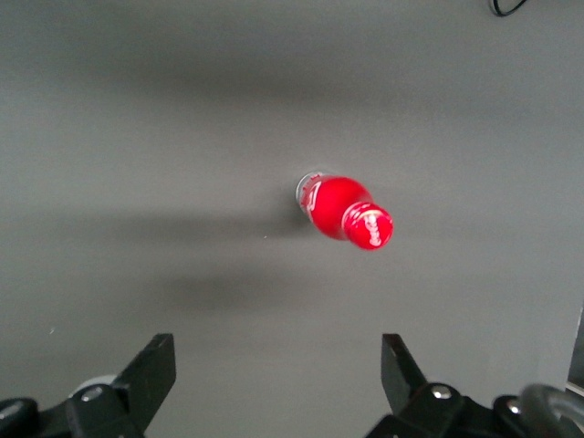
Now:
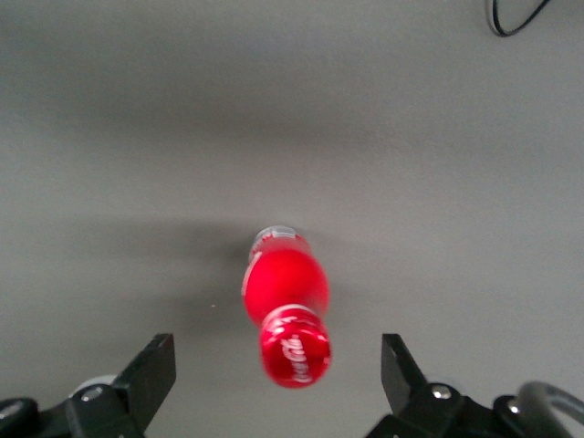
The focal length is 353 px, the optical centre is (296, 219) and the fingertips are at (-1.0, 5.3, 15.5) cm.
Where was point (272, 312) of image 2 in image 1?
[346, 209]
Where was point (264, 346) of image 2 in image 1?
[348, 226]
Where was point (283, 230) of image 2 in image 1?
[325, 172]
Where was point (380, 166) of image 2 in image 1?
[400, 123]
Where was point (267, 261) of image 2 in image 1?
[328, 185]
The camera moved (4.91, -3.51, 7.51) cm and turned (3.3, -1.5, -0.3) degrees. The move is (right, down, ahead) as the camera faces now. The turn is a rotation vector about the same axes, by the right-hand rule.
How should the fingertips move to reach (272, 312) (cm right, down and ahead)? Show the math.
Same point in image 1: (346, 209)
Lens distortion: small
With the camera's turn undone = (346, 209) rotated by (-3.3, 1.5, 0.3) degrees = (355, 230)
Parallax in x = 355 - 272 = 83 px
Pixels from centre = 355 - 296 = 59 px
Depth = (focal length * move right - pixels from centre * move ahead) / parallax = (353 * 4.91 - 59 * 7.51) / 83 = (1733.23 - 443.09) / 83 = 1290.14 / 83 = 15.5 cm
Right of the camera = (x - centre x) * depth / focal length = (272 - 296) * 15.5 / 353 = -1.1 cm
Down from the camera = (y - centre y) * depth / focal length = (312 - 219) * 15.5 / 353 = 4.1 cm
Offset = (right, down, depth) - fingertips = (-1.1, 4.1, 15.5) - (-1.0, 5.3, 15.5) = (-0.1, -1.2, 0.0) cm
Between the fingers? maybe
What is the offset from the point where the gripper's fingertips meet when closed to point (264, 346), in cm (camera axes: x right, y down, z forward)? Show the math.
Same point in image 1: (348, 226)
Lens distortion: small
With the camera's turn undone = (348, 226) rotated by (-3.3, 1.5, 0.3) degrees = (358, 247)
Parallax in y = 247 - 346 = -99 px
Pixels from centre = 247 - 219 = 28 px
Depth = (focal length * move down - pixels from centre * move ahead) / parallax = (353 * (-3.51) - 28 * 7.51) / (-99) = (-1239.03 - 210.28) / (-99) = -1449.31 / (-99) = 14.6 cm
Right of the camera = (x - centre x) * depth / focal length = (264 - 296) * 14.6 / 353 = -1.3 cm
Down from the camera = (y - centre y) * depth / focal length = (346 - 219) * 14.6 / 353 = 5.3 cm
Offset = (right, down, depth) - fingertips = (-1.3, 5.3, 14.6) - (-1.0, 5.3, 15.5) = (-0.3, 0.0, -0.9) cm
Between the fingers? yes
